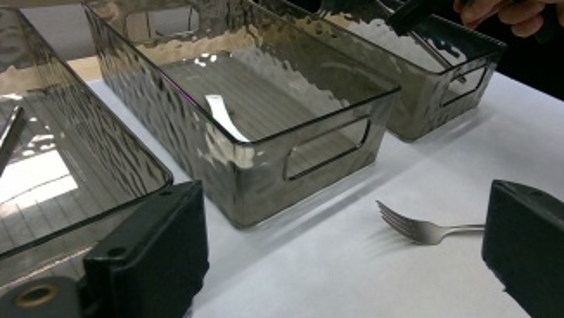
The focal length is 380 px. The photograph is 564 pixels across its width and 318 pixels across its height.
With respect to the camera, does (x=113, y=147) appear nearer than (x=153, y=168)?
No

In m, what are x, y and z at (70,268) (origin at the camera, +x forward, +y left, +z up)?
(0.175, 0.094, -0.049)

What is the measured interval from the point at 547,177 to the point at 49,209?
422mm

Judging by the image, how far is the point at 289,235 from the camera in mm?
264

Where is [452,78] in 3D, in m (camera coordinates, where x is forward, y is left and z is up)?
(0.343, -0.161, 0.076)

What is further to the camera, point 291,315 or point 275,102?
point 275,102

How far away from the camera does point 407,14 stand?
359 millimetres

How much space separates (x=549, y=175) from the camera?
344mm

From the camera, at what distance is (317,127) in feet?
0.803

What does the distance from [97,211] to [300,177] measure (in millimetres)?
139

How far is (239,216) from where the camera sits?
256 mm

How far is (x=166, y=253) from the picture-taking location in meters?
0.075

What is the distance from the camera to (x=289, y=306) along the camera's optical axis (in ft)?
0.727

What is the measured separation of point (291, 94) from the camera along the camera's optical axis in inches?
16.08

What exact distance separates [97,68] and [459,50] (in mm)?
415

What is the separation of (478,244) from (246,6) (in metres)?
0.332

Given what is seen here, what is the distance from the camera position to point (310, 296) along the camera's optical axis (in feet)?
0.748

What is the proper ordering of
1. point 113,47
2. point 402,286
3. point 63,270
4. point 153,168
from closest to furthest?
point 63,270 → point 153,168 → point 402,286 → point 113,47

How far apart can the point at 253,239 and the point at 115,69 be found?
213mm

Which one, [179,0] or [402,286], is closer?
[402,286]

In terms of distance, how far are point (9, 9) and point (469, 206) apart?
0.407 m

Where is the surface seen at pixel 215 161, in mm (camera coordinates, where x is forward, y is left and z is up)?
(249, 42, -2)

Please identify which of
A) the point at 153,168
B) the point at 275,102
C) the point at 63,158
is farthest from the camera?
the point at 275,102
